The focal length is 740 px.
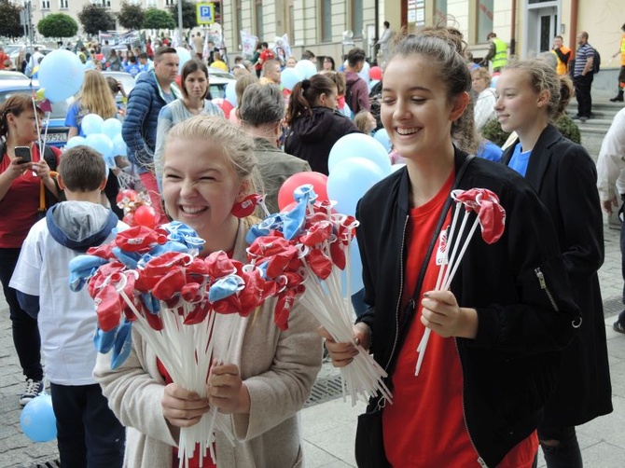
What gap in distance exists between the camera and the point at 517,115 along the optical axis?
3227mm

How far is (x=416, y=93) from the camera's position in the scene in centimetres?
208

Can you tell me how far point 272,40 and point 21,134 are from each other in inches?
1350

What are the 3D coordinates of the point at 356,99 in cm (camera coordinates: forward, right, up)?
(1012, 60, 183)

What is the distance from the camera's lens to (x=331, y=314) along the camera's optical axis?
194cm

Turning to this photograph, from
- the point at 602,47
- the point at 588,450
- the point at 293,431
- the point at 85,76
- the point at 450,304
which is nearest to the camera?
the point at 450,304

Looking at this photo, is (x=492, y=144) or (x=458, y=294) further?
(x=492, y=144)

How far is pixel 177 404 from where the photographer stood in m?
1.80

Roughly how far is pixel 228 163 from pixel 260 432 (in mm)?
750

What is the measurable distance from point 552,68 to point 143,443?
2444 millimetres

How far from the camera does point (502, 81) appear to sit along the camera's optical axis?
131 inches

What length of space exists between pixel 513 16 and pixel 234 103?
13579 millimetres

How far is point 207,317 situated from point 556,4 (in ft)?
66.0

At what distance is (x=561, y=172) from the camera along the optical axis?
2945mm

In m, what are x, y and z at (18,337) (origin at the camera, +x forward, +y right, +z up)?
(4.75, -1.88, -0.66)

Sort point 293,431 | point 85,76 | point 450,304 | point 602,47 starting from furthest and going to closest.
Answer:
1. point 602,47
2. point 85,76
3. point 293,431
4. point 450,304

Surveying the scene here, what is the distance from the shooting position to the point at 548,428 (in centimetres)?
297

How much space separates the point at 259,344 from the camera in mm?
2043

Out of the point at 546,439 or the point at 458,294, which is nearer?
the point at 458,294

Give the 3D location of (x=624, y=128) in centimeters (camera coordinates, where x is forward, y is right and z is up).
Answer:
(569, 238, 81)

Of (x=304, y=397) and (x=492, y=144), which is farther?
(x=492, y=144)

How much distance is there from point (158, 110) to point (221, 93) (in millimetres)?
7885

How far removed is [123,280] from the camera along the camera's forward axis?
162 centimetres
